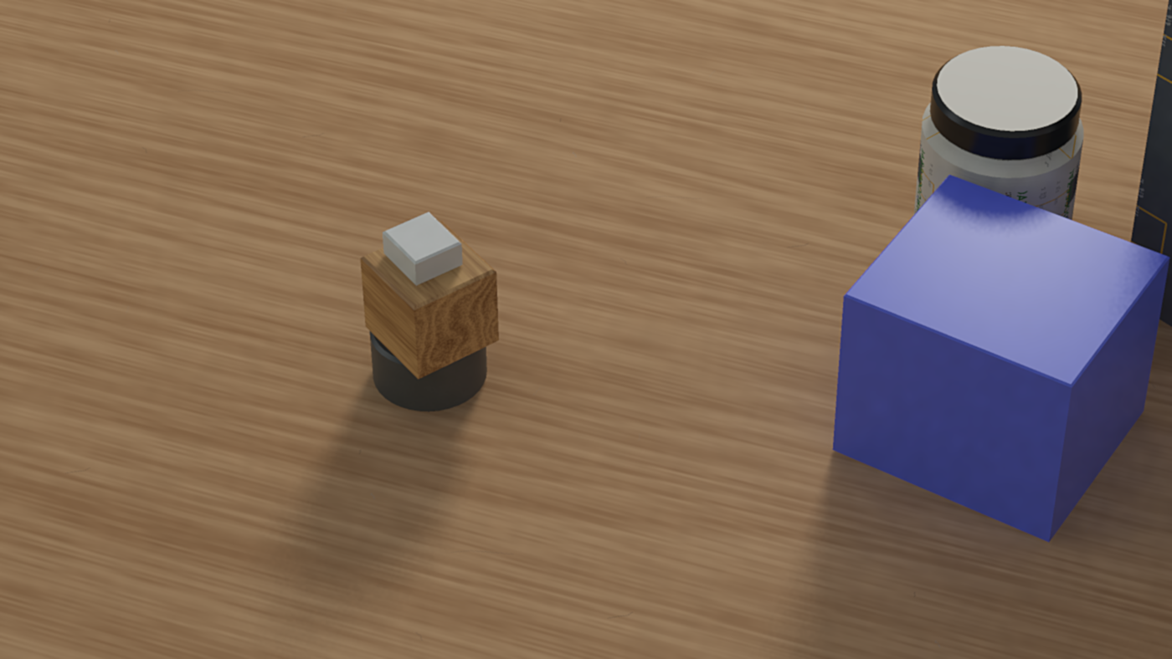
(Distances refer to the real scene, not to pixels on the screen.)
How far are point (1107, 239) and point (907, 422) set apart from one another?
10.4cm

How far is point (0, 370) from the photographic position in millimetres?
1181

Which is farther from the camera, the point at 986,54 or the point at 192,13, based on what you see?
the point at 192,13

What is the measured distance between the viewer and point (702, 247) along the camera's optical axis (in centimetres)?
123.5

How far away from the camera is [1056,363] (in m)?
1.058

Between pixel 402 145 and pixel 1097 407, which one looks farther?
pixel 402 145

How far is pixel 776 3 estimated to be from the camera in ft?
4.487

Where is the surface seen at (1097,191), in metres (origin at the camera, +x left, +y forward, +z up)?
(-0.224, 1.262, 0.060)

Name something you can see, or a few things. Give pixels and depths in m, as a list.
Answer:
- block (422, 248): 1.116 m

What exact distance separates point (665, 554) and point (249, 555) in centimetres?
15.8

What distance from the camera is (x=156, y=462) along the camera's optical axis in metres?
1.141

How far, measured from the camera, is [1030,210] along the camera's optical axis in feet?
3.687

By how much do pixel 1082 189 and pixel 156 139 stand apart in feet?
1.349

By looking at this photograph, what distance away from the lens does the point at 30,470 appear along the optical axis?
1.138 m

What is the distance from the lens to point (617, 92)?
1.317 meters

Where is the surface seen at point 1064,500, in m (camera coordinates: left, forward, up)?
(-0.182, 1.101, -0.065)

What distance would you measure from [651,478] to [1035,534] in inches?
5.91

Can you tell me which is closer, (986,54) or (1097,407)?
(1097,407)
